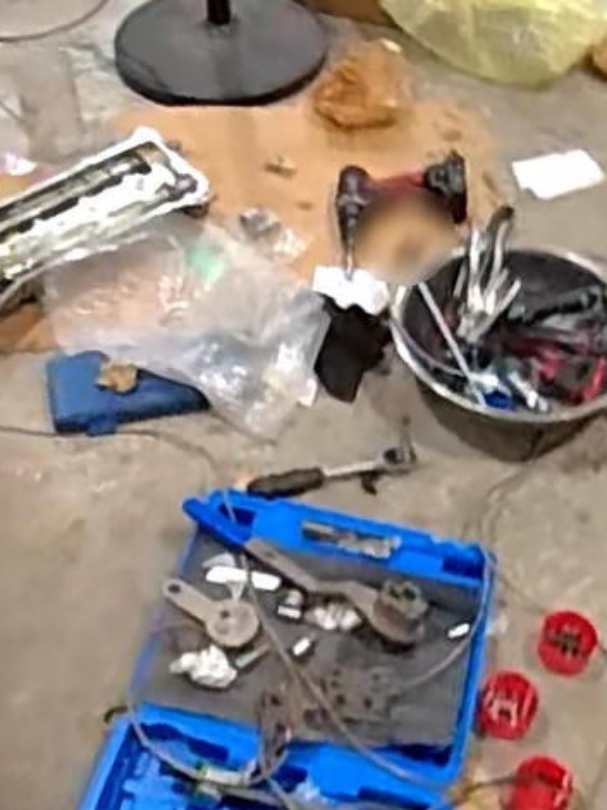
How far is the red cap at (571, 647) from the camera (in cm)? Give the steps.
Edge pixels: (567, 609), (567, 676)
True span ≈ 8.3 cm
Apparent span = 676 − 609 = 67 px
Focal length ≈ 1090 px
Distance from the camera = focal length × true span ÷ apparent span = 1090 × 8.3 ÷ 67 = 135.0 cm
